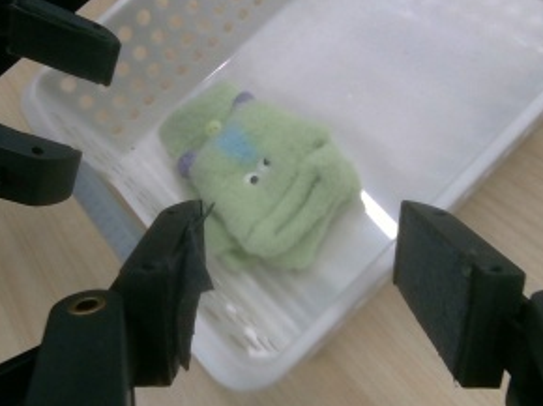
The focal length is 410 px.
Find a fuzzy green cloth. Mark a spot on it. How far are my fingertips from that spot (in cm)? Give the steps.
Where the fingertips would meet: at (295, 233), depth ≈ 11.2 cm
Fuzzy green cloth: at (264, 169), depth ≈ 20.7 cm
Forward = object depth - fingertip depth = 20.7 - 11.2 = 9.5 cm
Right of the fingertips ≈ -0.8 cm
Down from the fingertips ≈ -2.6 cm
Straight-line distance = √(forward² + right² + down²) = √(9.5² + (-0.8)² + (-2.6)²) = 9.9 cm
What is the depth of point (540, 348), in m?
0.062
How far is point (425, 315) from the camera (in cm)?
8.6
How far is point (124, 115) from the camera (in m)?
0.270
